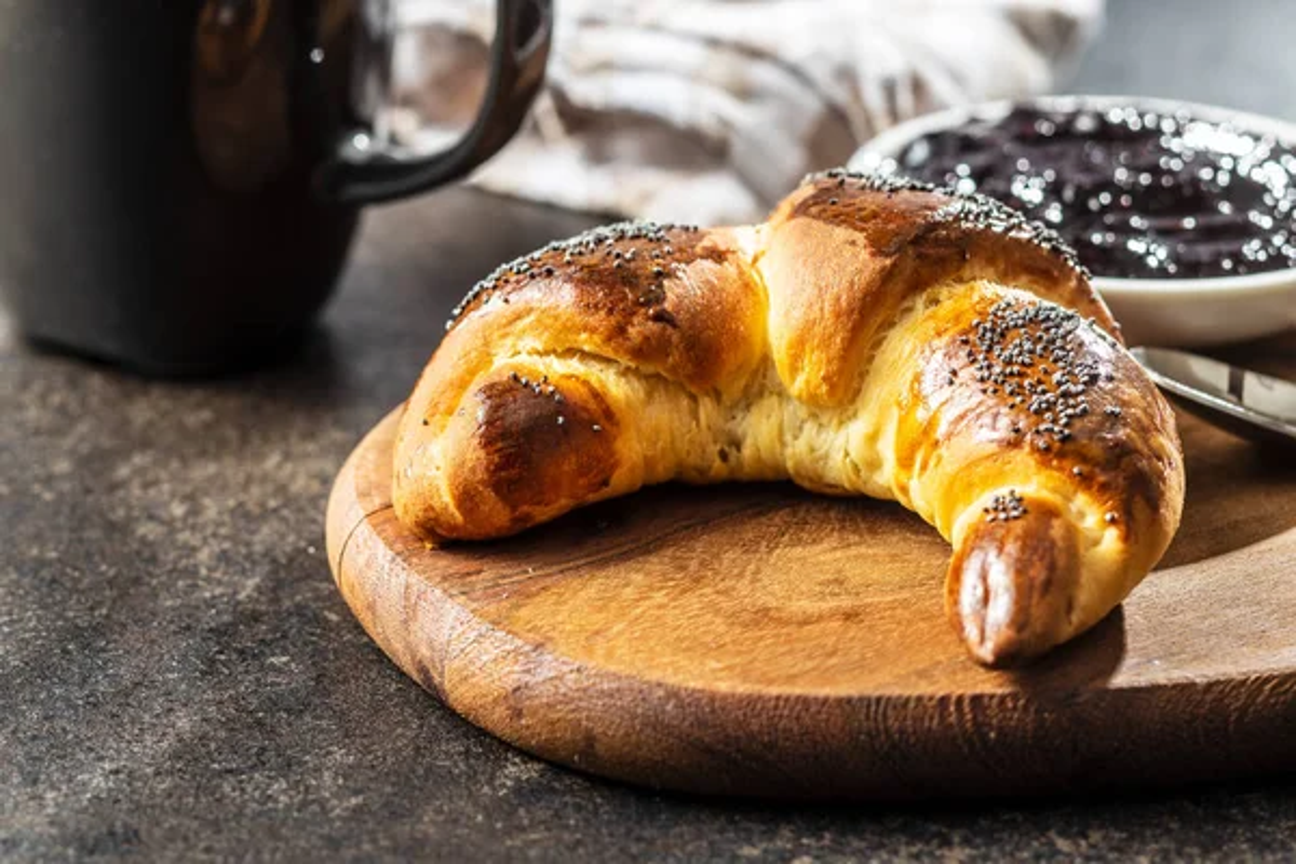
How distant is the spot at pixel x=243, y=556 from the croissant @ x=821, y=392? Roughly 0.114 metres in a straight line.
Is distance camera to the croissant @ x=821, y=392 smaller than 0.9 metres? Yes.
Kindly provide the distance between the spot at pixel x=1271, y=158 and the spot at pixel x=605, y=547. ~0.195 metres
Which is closest to the camera between the spot at pixel x=1271, y=158 and the spot at pixel x=245, y=700? I'd say the spot at pixel x=245, y=700.
What's the z-distance of the spot at pixel x=605, y=547 from the camera? The camera is 0.444 metres from the spot at pixel x=605, y=547.
Check whether the distance from the camera to the spot at pixel x=243, y=556 exceeds 0.8 metres. No.
